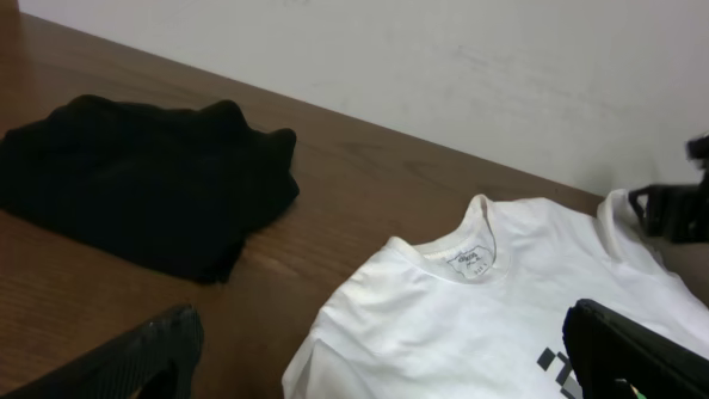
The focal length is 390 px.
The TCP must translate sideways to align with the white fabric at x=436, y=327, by 4 cm to the right.
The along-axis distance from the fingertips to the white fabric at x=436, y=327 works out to 15 cm.
